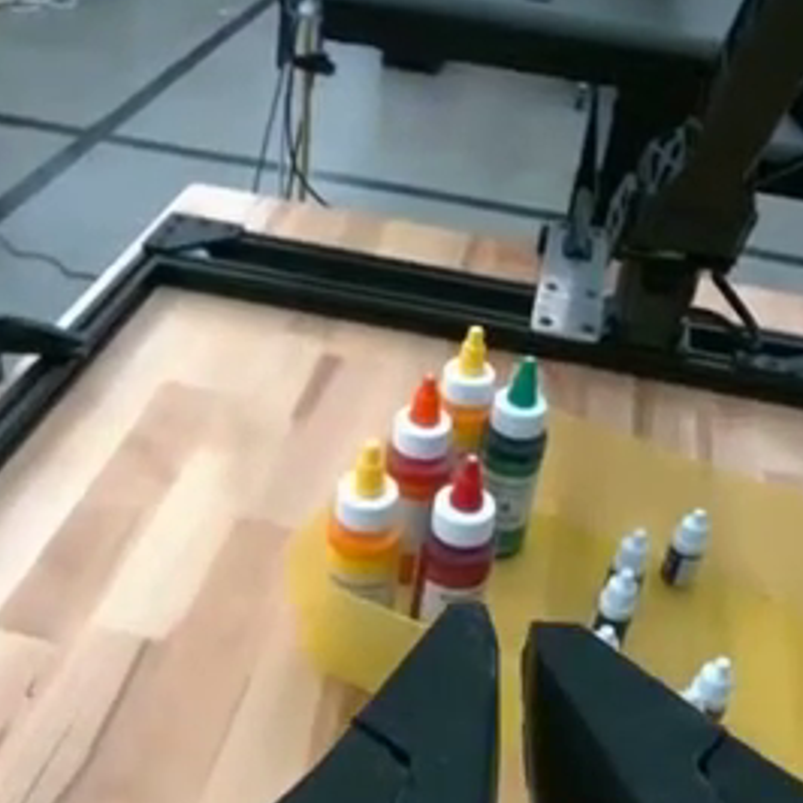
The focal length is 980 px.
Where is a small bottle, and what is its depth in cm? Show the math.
Pixel: (366, 532)
Edge pixels: (363, 448), (363, 596)
Span in pixels = 596 - 448 = 148 px
True span: about 6.9 cm
Distance from the camera = focal length * true span / span in pixels = 980 * 6.9 / 148 = 45.7 cm
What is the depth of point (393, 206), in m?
2.81
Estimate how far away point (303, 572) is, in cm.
45.0
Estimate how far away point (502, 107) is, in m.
3.53
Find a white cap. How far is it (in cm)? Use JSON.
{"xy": [620, 590], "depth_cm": 48.4}
